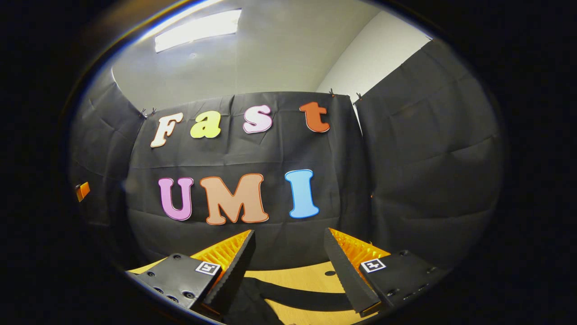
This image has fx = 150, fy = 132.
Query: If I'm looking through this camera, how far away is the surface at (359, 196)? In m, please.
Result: 0.897 meters
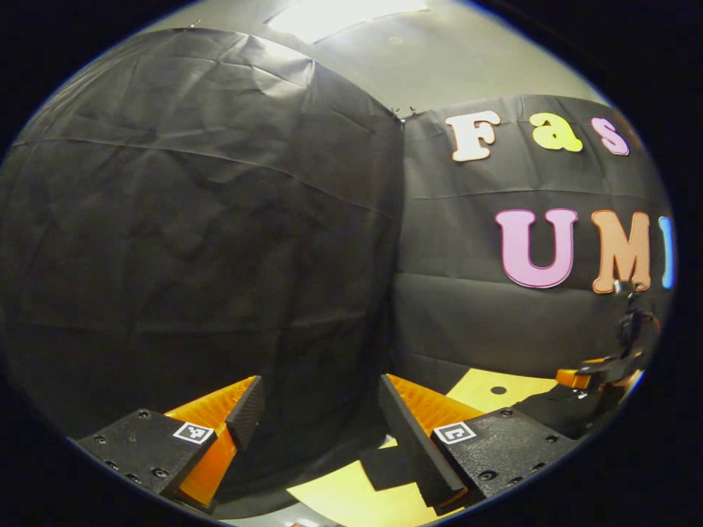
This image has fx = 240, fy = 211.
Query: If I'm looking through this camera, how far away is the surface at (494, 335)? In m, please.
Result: 0.706 meters
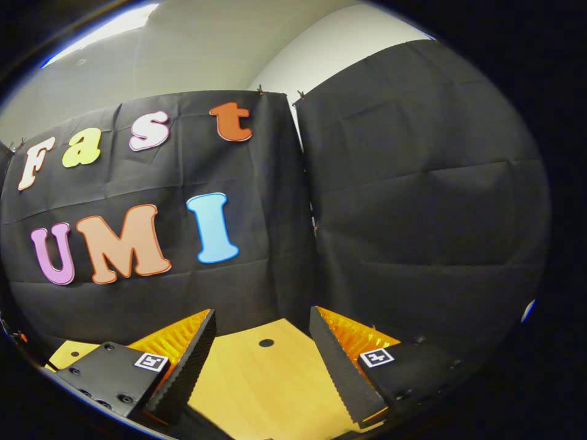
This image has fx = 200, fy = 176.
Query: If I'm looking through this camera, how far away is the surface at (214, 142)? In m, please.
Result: 0.765 meters
